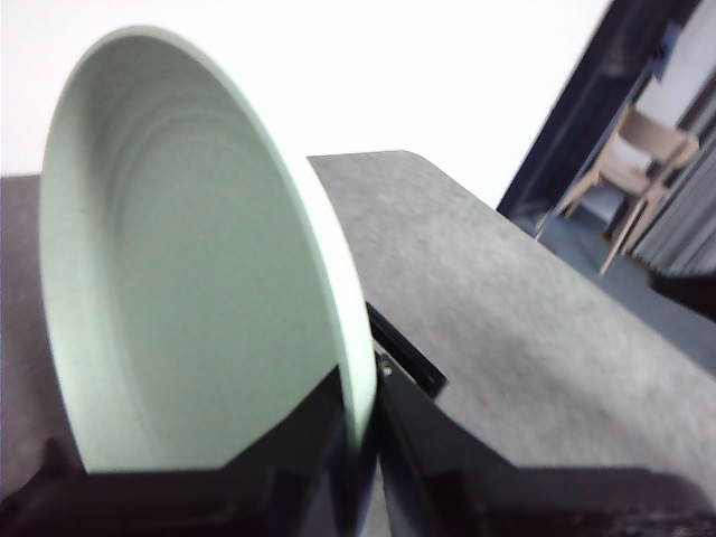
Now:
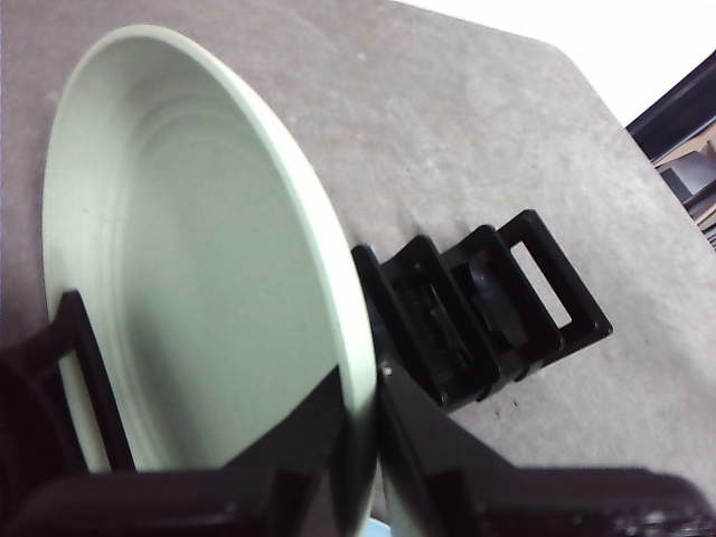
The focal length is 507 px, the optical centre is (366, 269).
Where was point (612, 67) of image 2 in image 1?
[466, 149]
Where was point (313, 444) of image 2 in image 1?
on the gripper
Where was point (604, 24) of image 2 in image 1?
[440, 122]
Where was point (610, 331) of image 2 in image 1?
[444, 382]
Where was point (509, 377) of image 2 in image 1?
hidden
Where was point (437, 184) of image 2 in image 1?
hidden
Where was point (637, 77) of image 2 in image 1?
[493, 150]
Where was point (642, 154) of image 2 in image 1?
[500, 216]
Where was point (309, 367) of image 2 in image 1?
moved
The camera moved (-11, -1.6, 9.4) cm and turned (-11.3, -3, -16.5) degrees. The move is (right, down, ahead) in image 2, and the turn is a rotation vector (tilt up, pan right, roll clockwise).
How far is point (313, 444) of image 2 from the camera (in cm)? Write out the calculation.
Same point in image 1: it moves with the camera, so can't triangulate
Depth ≈ 8.6 cm
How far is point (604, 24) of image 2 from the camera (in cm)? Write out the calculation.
Same point in image 1: (440, 122)
Lens distortion: small
Without the rotation = (440, 122) rotated by (11.3, 3, 16.5) degrees = (531, 39)
Disparity in x = 531 − 604 = -73 px
Pixels from centre = 531 − 366 = 165 px
Depth = (focal length × move right − pixels from centre × move ahead) / disparity = (507 × (-11) − 165 × 9.4) / (-73) = (-5577 − 1551) / (-73) = -7128 / (-73) = 97.6 cm
